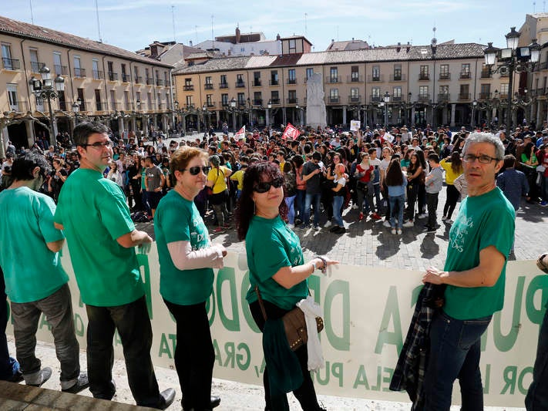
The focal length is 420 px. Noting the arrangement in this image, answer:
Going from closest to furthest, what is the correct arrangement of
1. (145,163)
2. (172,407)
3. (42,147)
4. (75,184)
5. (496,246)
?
(496,246)
(75,184)
(172,407)
(145,163)
(42,147)

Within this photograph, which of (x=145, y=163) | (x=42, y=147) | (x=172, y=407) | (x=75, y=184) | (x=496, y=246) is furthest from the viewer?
(x=42, y=147)

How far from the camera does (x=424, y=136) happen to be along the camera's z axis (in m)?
19.7

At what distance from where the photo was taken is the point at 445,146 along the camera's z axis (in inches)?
573

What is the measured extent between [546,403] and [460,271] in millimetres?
880

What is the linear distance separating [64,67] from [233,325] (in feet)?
132

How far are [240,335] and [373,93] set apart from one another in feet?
180

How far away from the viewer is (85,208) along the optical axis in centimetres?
259

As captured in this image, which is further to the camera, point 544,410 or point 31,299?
point 31,299

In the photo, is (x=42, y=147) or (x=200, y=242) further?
(x=42, y=147)

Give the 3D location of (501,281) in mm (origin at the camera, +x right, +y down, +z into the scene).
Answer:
(1218, 409, 2224)

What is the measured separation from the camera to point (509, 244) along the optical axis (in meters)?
2.04

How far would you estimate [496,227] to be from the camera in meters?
2.03

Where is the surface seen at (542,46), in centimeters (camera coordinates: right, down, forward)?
(2797, -1651, 4314)

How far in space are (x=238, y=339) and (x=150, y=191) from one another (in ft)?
25.6

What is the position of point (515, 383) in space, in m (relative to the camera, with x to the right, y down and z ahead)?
(1.72, 1.27, 2.95)

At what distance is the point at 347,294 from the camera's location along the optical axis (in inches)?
121

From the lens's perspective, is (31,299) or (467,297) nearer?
(467,297)

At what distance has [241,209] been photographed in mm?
2424

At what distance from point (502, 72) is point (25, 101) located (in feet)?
108

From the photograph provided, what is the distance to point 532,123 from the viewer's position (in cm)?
3619

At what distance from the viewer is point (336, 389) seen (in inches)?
125

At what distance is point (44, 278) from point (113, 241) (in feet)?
2.62
